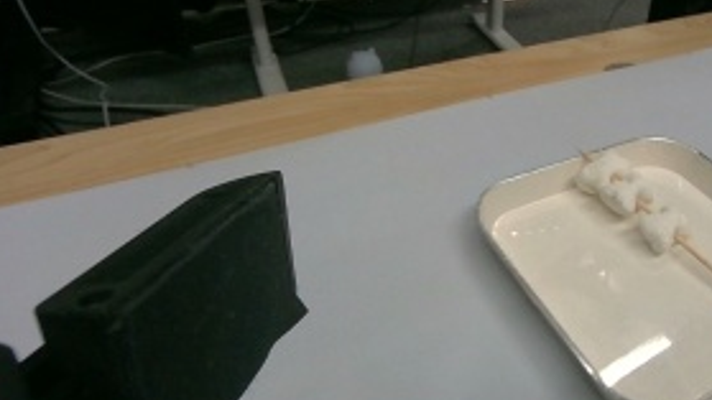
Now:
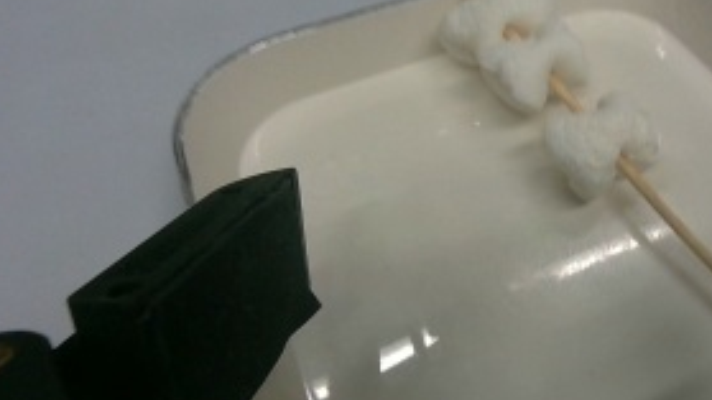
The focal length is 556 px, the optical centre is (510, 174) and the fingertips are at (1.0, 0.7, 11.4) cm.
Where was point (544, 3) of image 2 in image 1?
[627, 164]
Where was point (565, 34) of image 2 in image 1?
[640, 178]
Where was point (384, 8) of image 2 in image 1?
[551, 166]
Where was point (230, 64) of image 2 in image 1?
[491, 191]
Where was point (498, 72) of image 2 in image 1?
[615, 196]
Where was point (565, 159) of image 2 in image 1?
[651, 232]
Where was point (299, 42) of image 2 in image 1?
[518, 181]
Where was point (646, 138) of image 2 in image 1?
[686, 224]
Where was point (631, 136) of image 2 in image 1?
[679, 223]
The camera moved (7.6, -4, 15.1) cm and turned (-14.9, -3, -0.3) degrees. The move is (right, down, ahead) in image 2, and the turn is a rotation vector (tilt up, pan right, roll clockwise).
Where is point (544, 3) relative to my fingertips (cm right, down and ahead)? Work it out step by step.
Same point in image 1: (627, 164)
Lens distortion: small
Corrected for the turn = (627, 164) rotated by (14.9, 3, 0.3) degrees = (664, 15)
Shift in x = 664 - 544 = 120 px
Pixels from centre = 664 - 510 = 154 px
Depth = (focal length · move right - pixels from centre · move ahead) / shift = (556 · 7.6 - 154 · 15.1) / 120 = (4225.6 - 2325.4) / 120 = 1900.2 / 120 = 15.8 cm
Right of the camera = (x - centre x) · depth / focal length = (544 - 510) · 15.8 / 556 = 1.0 cm
Down from the camera = (y - centre y) · depth / focal length = (3 - 174) · 15.8 / 556 = -4.9 cm
From the fingertips = (right, down, depth) - fingertips = (1.0, -4.9, 15.8) - (1.0, 0.7, 11.4) = (0.0, -5.6, 4.4) cm
Between the fingers? no
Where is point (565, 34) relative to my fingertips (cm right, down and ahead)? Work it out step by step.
Same point in image 1: (640, 178)
Lens distortion: small
Corrected for the turn = (640, 178) rotated by (14.9, 3, 0.3) degrees = (676, 30)
Shift in x = 676 - 565 = 111 px
Pixels from centre = 676 - 510 = 166 px
Depth = (focal length · move right - pixels from centre · move ahead) / shift = (556 · 7.6 - 166 · 15.1) / 111 = (4225.6 - 2506.6) / 111 = 1719 / 111 = 15.5 cm
Right of the camera = (x - centre x) · depth / focal length = (565 - 510) · 15.5 / 556 = 1.5 cm
Down from the camera = (y - centre y) · depth / focal length = (34 - 174) · 15.5 / 556 = -3.9 cm
From the fingertips = (right, down, depth) - fingertips = (1.5, -3.9, 15.5) - (1.0, 0.7, 11.4) = (0.5, -4.6, 4.1) cm
Between the fingers? no
